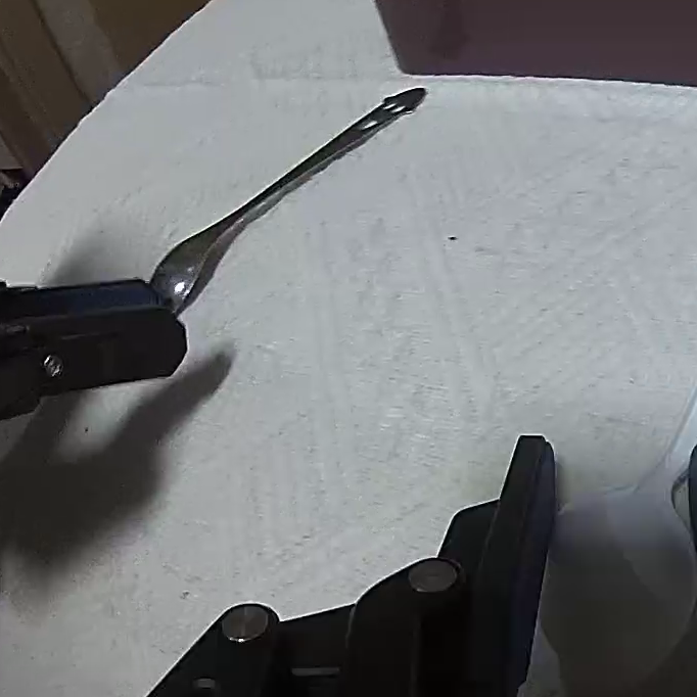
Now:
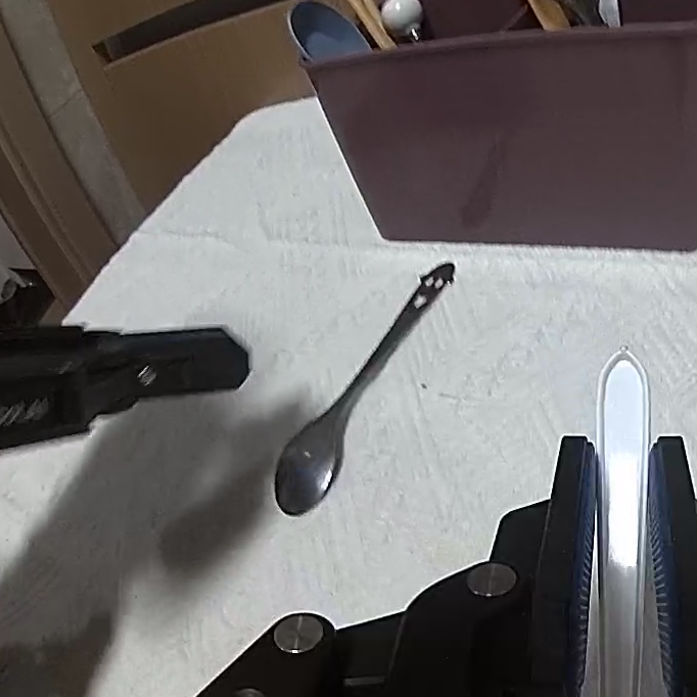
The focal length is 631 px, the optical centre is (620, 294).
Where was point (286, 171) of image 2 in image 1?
[289, 13]
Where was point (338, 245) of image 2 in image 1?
[345, 80]
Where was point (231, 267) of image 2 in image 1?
[213, 113]
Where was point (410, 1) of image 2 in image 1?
out of view
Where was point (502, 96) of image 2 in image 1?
out of view
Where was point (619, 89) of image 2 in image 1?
out of view
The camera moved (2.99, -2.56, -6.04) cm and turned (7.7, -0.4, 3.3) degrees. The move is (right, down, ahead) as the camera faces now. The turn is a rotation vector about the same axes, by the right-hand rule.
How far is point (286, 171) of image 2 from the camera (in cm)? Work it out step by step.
Match in image 1: (289, 13)
Lens distortion: too large to triangulate
Depth by eye ≈ 38.6 cm
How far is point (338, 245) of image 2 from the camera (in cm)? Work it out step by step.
Match in image 1: (345, 80)
Lens distortion: too large to triangulate
Depth by eye ≈ 31.4 cm
